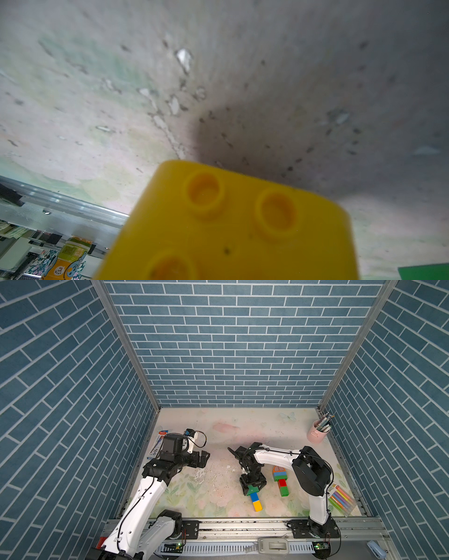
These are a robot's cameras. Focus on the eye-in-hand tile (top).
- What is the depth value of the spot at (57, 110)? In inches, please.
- Roughly 2.7 in.
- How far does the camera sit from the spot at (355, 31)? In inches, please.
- Depth: 1.3 in.
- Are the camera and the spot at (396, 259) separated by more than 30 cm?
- No
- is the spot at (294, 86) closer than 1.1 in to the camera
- No
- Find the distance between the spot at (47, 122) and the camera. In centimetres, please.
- Approximately 7.6 cm.
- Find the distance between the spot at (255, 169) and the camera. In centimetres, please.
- Depth: 7.2 cm.
